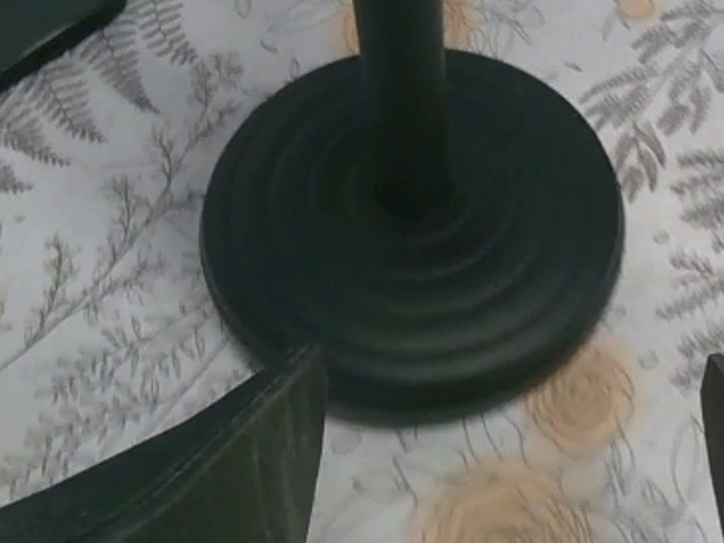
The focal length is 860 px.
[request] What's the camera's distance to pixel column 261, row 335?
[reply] 0.221 m
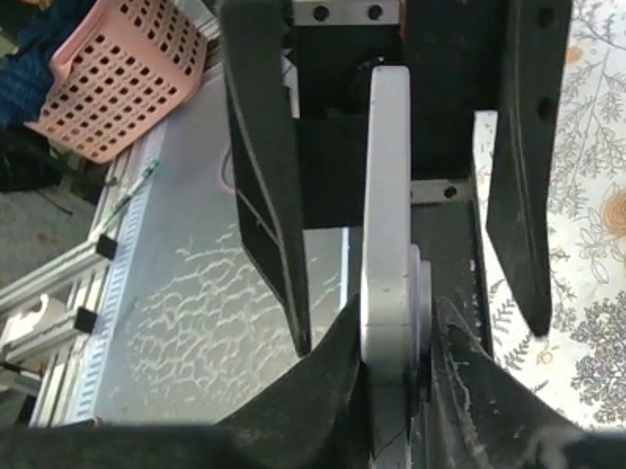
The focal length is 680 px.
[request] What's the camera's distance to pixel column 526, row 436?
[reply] 0.073 m
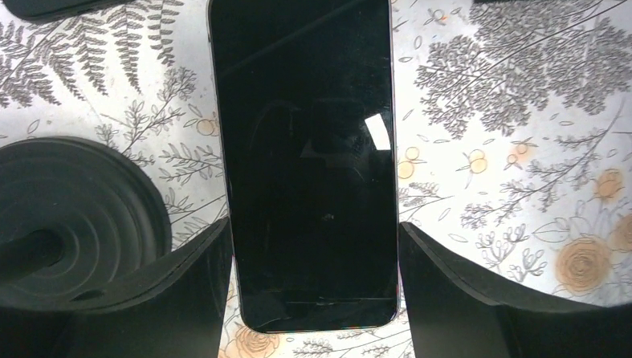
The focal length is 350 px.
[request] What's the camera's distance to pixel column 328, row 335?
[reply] 0.217 m
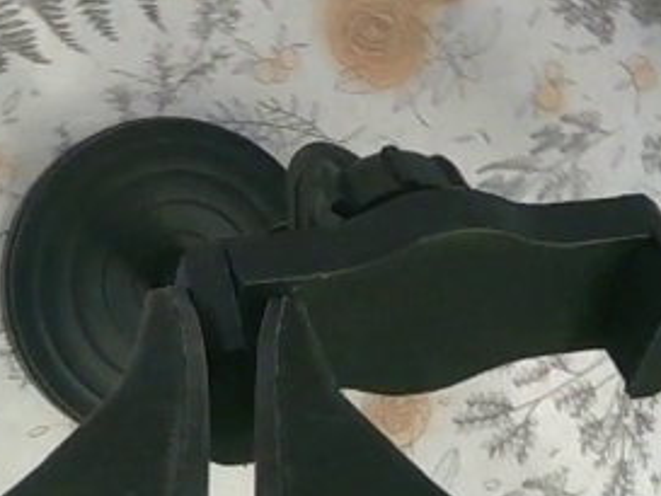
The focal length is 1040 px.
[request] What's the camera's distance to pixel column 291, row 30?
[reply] 0.384 m
